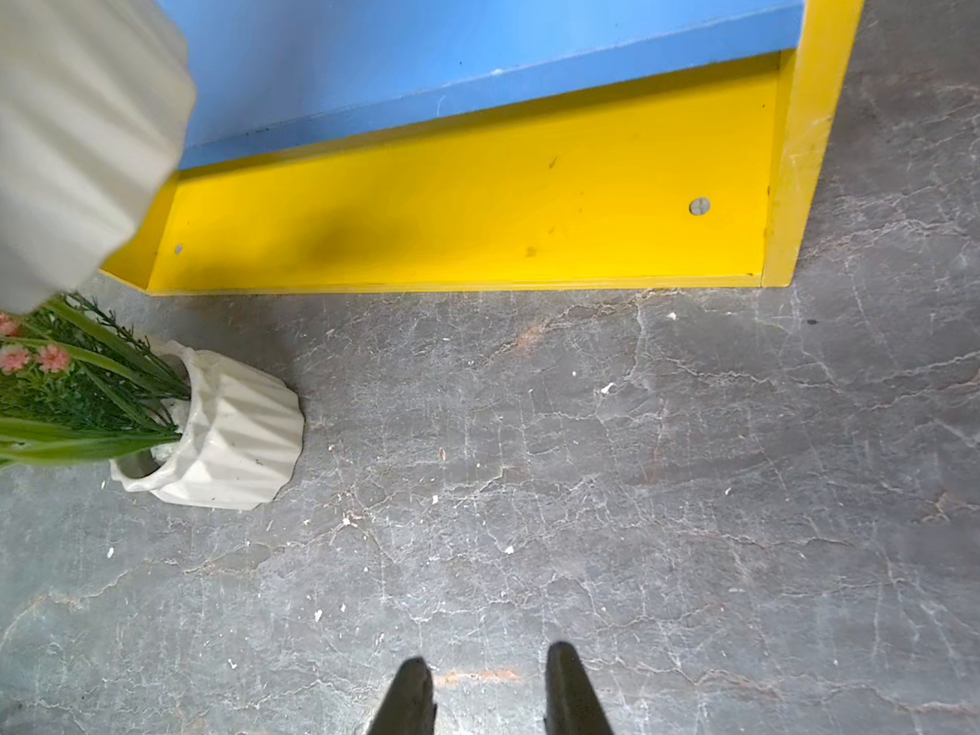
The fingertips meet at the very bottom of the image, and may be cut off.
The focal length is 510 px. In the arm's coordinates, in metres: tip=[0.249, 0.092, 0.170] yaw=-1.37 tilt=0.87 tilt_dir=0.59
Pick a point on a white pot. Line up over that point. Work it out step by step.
White pot: at (230, 460)
Spot straight below the gripper: (623, 635)
Error right in the picture: about -0.214 m
Error up in the picture: about 0.086 m
Picture right, in the arm's axes = (cos(yaw), sin(yaw)) = (cos(-1.37), sin(-1.37)) = (0.199, -0.980)
Picture up, in the arm's axes = (-sin(yaw), cos(yaw)) = (0.980, 0.199)
Move = error right * picture right + error up * picture up = -0.214 * (0.199, -0.980) + 0.086 * (0.980, 0.199) = (0.042, 0.227) m
New position = tip + move = (0.249, 0.092) + (0.042, 0.227) = (0.291, 0.319) m
Length of the move = sqrt(0.042^2 + 0.227^2) = 0.231 m
Lined up already (within 0.02 m)? 0.231 >= 0.02, so no
